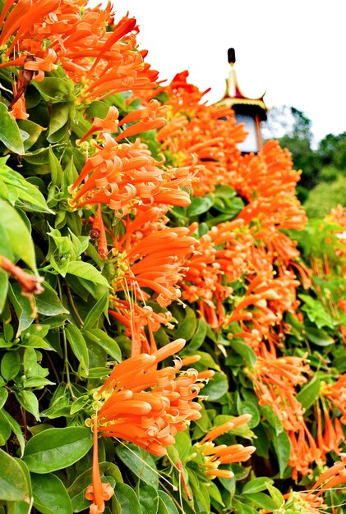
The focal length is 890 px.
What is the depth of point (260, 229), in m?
1.07
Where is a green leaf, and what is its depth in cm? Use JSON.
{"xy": [57, 448], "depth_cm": 61.5}
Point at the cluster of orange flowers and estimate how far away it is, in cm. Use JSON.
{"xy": [145, 406], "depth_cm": 59.6}
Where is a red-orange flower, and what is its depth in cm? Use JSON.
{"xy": [223, 449], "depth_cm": 75.5}
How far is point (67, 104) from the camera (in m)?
0.71
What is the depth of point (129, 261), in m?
0.71
